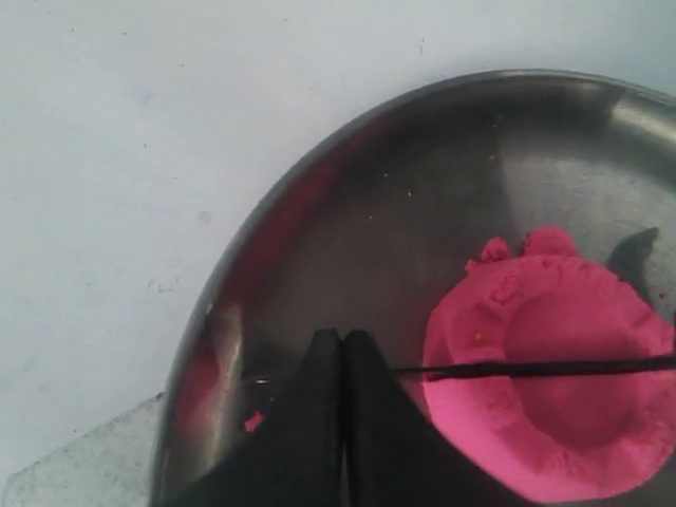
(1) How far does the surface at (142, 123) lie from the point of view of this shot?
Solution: roughly 16.2 centimetres
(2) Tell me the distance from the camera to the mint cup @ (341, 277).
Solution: mint cup not visible
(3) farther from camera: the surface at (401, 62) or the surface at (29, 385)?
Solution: the surface at (401, 62)
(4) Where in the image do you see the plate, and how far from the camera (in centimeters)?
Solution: (348, 212), 16.7 centimetres
